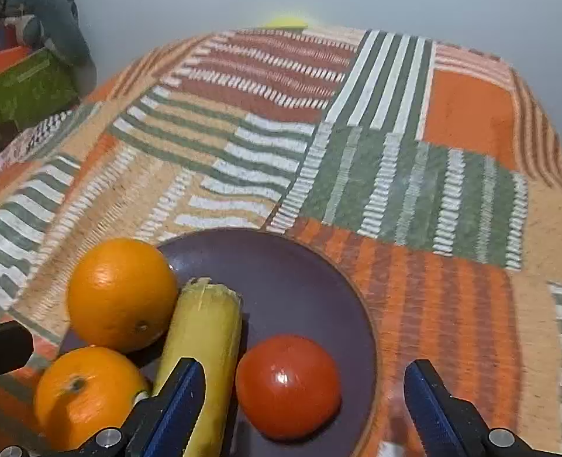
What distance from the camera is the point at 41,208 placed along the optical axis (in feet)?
1.031

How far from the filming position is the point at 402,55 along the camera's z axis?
1.477 ft

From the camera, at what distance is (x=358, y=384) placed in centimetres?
15.7

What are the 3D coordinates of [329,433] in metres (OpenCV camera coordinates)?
(0.021, 0.092, 0.143)

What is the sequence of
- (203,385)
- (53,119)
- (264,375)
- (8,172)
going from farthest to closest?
(53,119) → (8,172) → (264,375) → (203,385)

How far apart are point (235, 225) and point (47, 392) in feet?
0.594

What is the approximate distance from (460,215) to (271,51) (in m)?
0.321

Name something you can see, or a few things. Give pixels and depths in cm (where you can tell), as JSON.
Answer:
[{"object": "tomato", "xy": [288, 387], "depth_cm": 14.0}, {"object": "dark purple plate", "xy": [313, 264], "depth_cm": 21.4}, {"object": "patchwork-striped tablecloth", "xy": [430, 182], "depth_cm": 30.8}, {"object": "husked corn cob", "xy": [205, 358]}]

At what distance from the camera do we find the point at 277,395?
0.457 ft

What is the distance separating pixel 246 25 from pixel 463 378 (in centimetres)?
126.9

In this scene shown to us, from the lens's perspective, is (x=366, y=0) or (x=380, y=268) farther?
(x=366, y=0)

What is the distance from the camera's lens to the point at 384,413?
15.6 centimetres

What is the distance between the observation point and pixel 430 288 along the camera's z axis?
21.8 centimetres

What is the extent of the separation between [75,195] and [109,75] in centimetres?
139.5

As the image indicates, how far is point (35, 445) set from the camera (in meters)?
0.146

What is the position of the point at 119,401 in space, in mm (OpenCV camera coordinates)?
(-74, 75, 137)

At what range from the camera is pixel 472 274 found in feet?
0.737

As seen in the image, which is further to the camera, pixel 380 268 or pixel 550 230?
pixel 550 230
